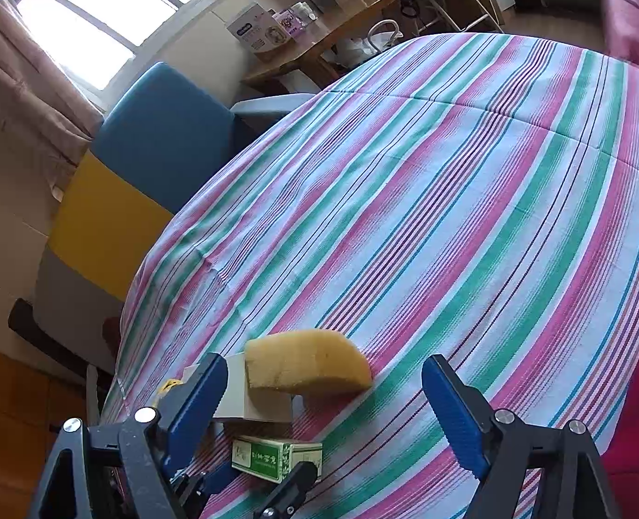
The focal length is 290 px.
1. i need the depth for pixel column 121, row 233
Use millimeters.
About 771 mm.
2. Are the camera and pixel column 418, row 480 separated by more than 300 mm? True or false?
False.
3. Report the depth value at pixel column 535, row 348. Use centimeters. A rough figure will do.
About 12 cm.
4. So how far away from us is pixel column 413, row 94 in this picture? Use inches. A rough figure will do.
About 12 in.
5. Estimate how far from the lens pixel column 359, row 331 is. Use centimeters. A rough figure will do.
About 21 cm.
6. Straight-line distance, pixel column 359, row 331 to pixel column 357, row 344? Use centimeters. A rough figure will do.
About 1 cm.
